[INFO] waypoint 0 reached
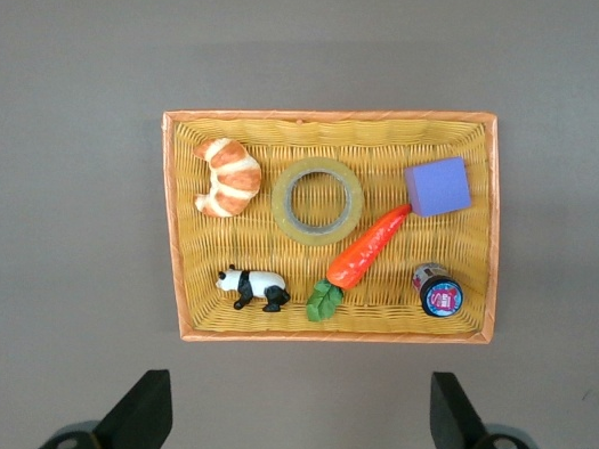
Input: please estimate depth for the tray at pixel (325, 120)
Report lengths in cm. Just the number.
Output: 52.1
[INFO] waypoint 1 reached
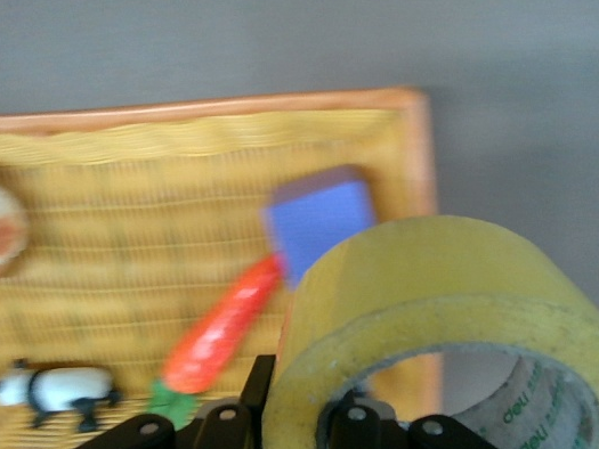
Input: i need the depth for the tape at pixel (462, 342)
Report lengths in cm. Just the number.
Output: 10.5
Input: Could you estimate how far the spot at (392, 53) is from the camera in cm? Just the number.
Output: 30.6
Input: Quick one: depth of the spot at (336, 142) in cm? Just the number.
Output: 31.7
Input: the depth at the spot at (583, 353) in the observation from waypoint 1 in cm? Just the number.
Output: 10.2
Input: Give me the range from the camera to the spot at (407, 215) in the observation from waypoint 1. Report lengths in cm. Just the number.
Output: 28.1
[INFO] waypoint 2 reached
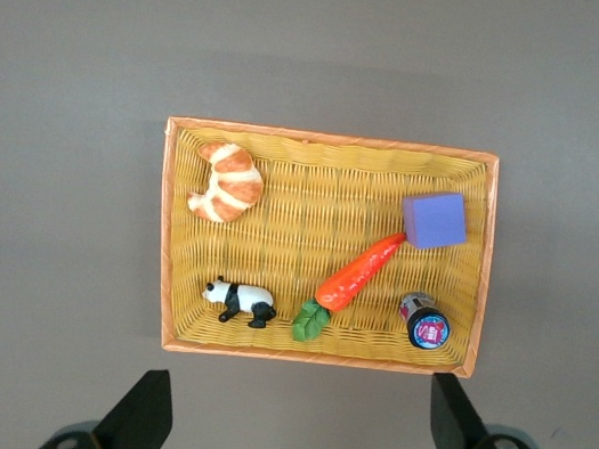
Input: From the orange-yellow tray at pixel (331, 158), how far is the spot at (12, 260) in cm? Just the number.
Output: 44.7
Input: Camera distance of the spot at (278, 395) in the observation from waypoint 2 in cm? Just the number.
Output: 62.3
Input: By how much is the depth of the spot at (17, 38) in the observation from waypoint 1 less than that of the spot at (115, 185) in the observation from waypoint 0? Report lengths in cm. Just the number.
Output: 29.6
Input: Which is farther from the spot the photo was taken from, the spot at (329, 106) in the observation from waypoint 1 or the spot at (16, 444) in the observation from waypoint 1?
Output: spot at (16, 444) in the observation from waypoint 1
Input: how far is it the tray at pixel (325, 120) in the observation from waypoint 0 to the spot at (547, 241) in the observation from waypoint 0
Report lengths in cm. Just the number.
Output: 34.3
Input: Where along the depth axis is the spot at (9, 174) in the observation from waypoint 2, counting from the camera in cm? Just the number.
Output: 59.8
